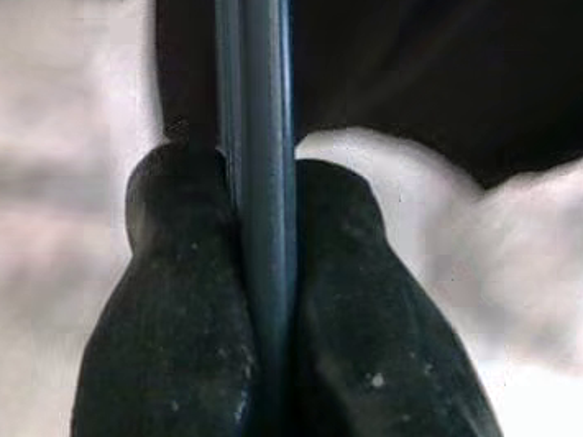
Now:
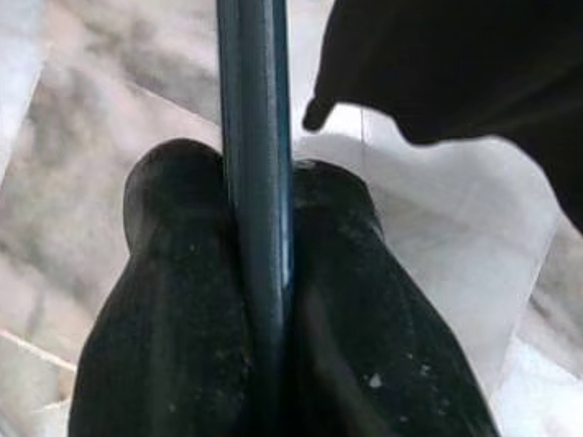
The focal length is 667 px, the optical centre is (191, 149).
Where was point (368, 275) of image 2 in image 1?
on the gripper
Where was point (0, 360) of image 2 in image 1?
out of view
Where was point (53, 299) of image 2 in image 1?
out of view
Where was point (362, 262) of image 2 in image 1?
on the gripper
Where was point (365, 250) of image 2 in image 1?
on the gripper
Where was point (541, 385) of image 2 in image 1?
hidden
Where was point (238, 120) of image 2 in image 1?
moved
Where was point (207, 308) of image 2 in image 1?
on the gripper
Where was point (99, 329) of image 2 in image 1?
on the gripper
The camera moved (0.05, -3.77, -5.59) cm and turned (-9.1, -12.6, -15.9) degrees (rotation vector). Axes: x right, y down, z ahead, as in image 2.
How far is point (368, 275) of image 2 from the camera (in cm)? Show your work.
Same point in image 1: it moves with the camera, so can't triangulate
Estimated depth ≈ 6.5 cm
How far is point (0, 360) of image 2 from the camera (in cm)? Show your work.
Same point in image 1: out of view, so can't triangulate
Estimated depth ≈ 78.4 cm
